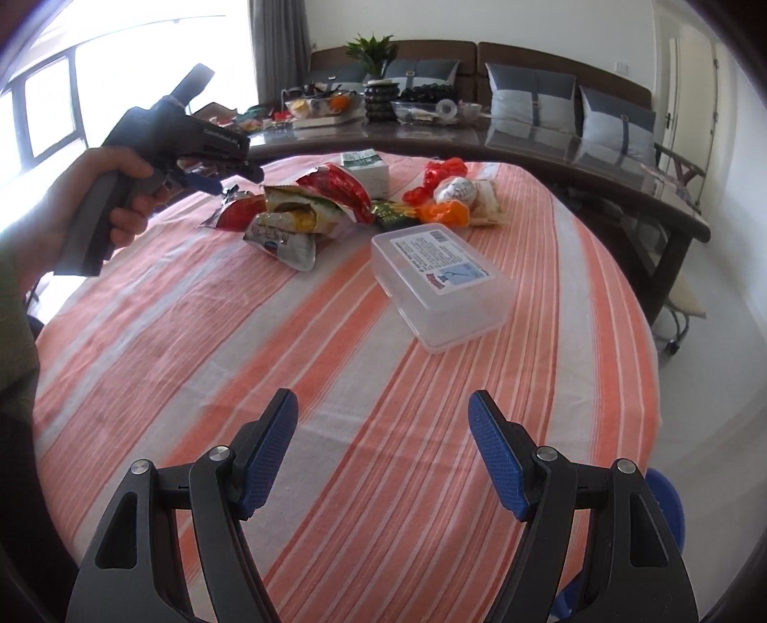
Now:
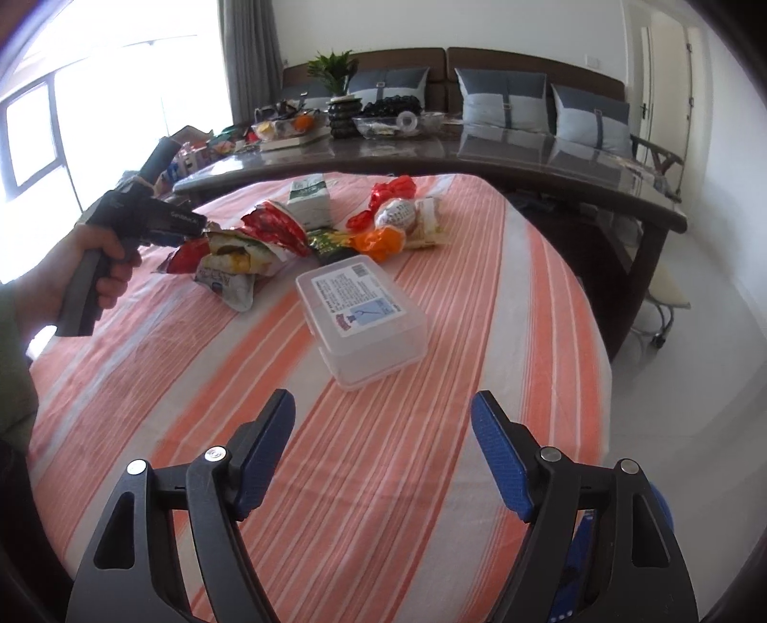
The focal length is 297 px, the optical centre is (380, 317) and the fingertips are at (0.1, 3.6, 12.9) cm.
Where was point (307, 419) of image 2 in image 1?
[391, 382]
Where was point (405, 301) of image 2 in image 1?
[490, 267]
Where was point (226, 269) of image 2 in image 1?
[286, 226]
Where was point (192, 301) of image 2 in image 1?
[239, 261]
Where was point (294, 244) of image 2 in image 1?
[359, 208]
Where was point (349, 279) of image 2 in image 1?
[430, 243]
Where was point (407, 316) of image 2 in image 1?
[495, 281]
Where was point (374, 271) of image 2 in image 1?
[452, 238]
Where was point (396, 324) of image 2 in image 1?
[486, 287]
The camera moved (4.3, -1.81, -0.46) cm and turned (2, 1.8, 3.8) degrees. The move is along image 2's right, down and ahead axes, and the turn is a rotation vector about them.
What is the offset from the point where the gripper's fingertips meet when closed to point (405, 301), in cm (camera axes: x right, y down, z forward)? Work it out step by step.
Match in image 1: (490, 267)
Lens distortion: too large to triangulate
Estimated depth ≈ 16.9 cm
Right of the camera = (x - centre x) * depth / focal length = (405 - 380) * 16.9 / 297 = 1.4 cm
Down from the camera = (y - centre y) * depth / focal length = (301 - 317) * 16.9 / 297 = -0.9 cm
Offset = (right, down, depth) - fingertips = (1.4, -0.9, 16.9) - (0.1, 3.6, 12.9) = (1.3, -4.5, 4.0) cm
Between the fingers? no
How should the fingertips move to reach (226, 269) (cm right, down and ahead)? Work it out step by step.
Match in image 1: (286, 226)
Lens distortion: too large to triangulate
Estimated depth ≈ 21.8 cm
Right of the camera ≈ -12.6 cm
Down from the camera ≈ -3.9 cm
Offset = (right, down, depth) - fingertips = (-12.6, -3.9, 21.8) - (0.1, 3.6, 12.9) = (-12.7, -7.5, 8.9) cm
Between the fingers? no
